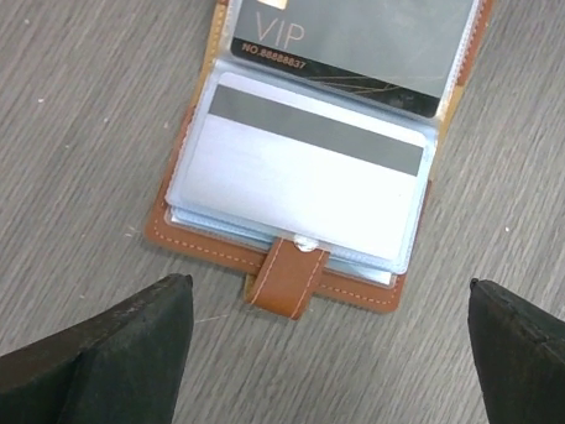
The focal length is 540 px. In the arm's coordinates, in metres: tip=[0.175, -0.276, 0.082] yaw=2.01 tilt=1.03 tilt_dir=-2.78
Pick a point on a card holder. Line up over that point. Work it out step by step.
Card holder: pixel (310, 250)
Going straight down, the gripper lands at: (313, 294)
Error right in the picture ~ -0.002 m
Error up in the picture ~ 0.016 m
Picture right, in the arm's axes = (cos(yaw), sin(yaw)) = (cos(2.01), sin(2.01)) = (-0.425, 0.905)
Picture up, in the arm's axes = (-sin(yaw), cos(yaw)) = (-0.905, -0.425)
Move = error right * picture right + error up * picture up = -0.002 * (-0.425, 0.905) + 0.016 * (-0.905, -0.425) = (-0.014, -0.009) m
Goal = tip + move = (0.175, -0.276) + (-0.014, -0.009) = (0.161, -0.285) m
Distance to move = sqrt((-0.014)**2 + (-0.009)**2) = 0.017 m
Lined up already (within 0.02 m)? 0.017 < 0.02, so yes
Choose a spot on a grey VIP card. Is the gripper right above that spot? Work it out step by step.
Grey VIP card: pixel (355, 17)
Going straight down, the gripper lands at: (313, 294)
Error right in the picture ~ 0.014 m
Error up in the picture ~ 0.107 m
Picture right, in the arm's axes = (cos(yaw), sin(yaw)) = (cos(2.01), sin(2.01)) = (-0.425, 0.905)
Picture up, in the arm's axes = (-sin(yaw), cos(yaw)) = (-0.905, -0.425)
Move = error right * picture right + error up * picture up = 0.014 * (-0.425, 0.905) + 0.107 * (-0.905, -0.425) = (-0.103, -0.033) m
Goal = tip + move = (0.175, -0.276) + (-0.103, -0.033) = (0.072, -0.309) m
Distance to move = sqrt((-0.103)**2 + (-0.033)**2) = 0.108 m
Lined up (within 0.02 m)? 0.108 >= 0.02, so no
